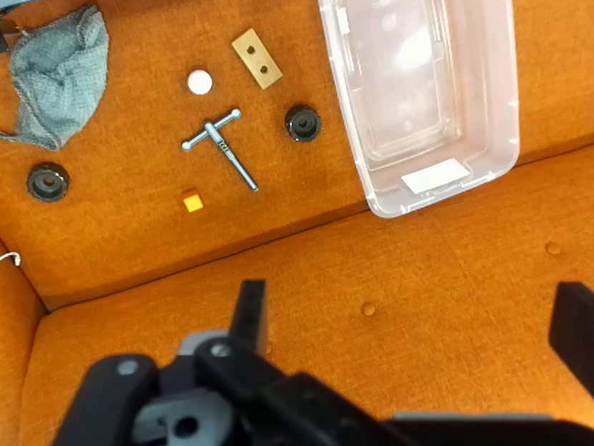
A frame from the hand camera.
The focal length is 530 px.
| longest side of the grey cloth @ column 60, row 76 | 0.201 meters |
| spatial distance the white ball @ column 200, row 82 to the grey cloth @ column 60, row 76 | 0.195 meters |
